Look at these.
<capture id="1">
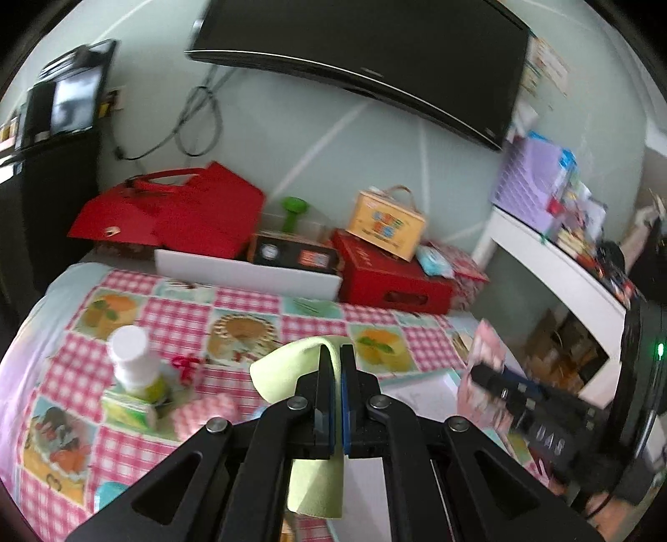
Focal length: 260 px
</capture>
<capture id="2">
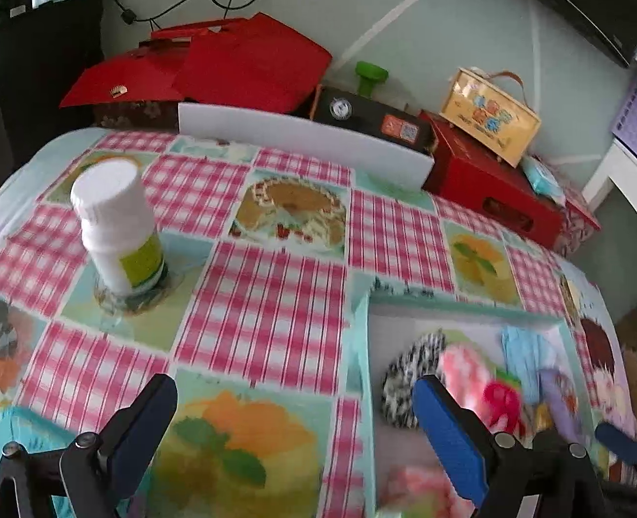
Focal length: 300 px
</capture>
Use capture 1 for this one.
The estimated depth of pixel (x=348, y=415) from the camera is 7 centimetres.
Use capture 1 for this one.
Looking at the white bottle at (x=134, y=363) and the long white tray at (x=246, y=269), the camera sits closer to the white bottle.
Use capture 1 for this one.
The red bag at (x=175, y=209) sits 41 centimetres from the camera.
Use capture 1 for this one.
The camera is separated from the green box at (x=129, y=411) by 18 centimetres.
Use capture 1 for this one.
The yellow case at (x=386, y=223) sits 68 centimetres from the camera.
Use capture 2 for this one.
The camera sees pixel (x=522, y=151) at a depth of 47 centimetres.
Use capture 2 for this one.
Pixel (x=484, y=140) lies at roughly 52 centimetres from the camera.
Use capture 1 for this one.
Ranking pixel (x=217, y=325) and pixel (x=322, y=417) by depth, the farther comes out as pixel (x=217, y=325).
